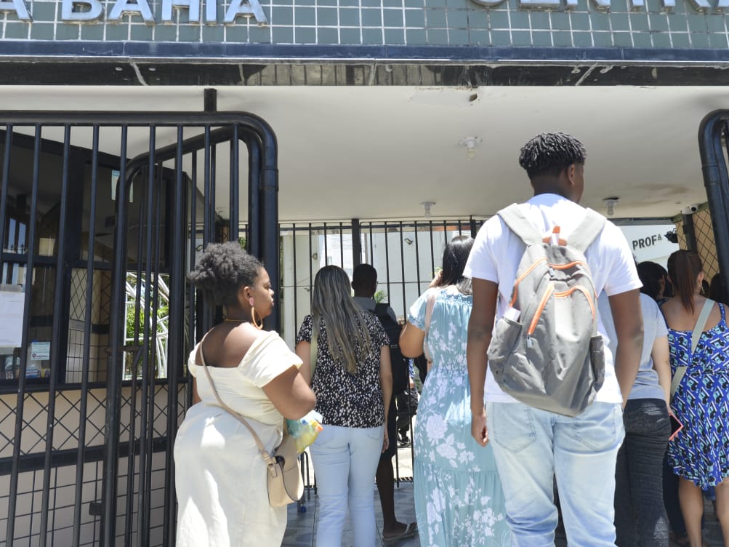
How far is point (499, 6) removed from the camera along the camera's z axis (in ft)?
10.8

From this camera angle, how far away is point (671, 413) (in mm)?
3107

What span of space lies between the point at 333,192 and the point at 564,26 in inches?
112

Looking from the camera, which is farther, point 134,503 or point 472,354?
point 134,503

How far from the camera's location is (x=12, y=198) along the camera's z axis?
396 centimetres

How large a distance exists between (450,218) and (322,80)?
3.72m

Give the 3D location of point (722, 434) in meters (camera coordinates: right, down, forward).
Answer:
(1.79, 0.81, 3.01)

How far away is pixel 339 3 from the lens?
3242 millimetres

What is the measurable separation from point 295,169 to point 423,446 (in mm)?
2976

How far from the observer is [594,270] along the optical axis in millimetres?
1985

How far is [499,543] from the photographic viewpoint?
2.45 metres

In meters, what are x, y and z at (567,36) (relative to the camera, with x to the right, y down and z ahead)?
(1.10, -1.29, 3.26)

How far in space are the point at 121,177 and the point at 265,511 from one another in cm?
177

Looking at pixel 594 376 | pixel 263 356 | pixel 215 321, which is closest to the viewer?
pixel 594 376

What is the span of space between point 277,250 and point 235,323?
0.98 metres

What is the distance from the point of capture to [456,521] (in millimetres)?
2520

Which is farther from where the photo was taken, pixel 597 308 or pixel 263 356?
pixel 263 356

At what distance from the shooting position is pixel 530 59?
10.4 feet

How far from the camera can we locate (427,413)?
2576 millimetres

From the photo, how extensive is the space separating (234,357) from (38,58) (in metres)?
1.90

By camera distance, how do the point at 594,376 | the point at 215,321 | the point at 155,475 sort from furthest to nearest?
the point at 155,475 > the point at 215,321 > the point at 594,376

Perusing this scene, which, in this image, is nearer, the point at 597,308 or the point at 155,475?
the point at 597,308

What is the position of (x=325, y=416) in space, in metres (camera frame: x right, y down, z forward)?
(-0.18, 0.68, 3.00)
